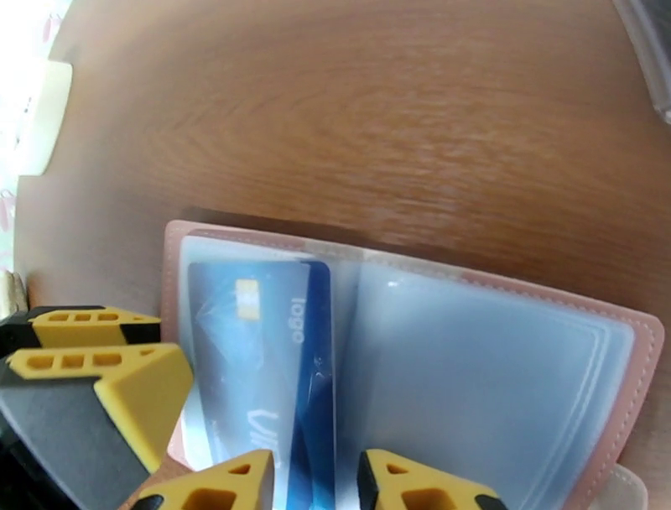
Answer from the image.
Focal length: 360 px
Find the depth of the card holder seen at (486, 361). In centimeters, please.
8.0 centimeters, roughly.
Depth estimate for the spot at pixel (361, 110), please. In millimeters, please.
Roughly 91 millimeters.
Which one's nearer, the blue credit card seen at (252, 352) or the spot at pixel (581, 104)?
The spot at pixel (581, 104) is in front.
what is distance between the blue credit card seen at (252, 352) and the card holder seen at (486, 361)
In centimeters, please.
Just about 6.6 centimeters.
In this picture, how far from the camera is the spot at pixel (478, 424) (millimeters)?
80 millimeters from the camera.
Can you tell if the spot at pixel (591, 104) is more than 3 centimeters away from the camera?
yep
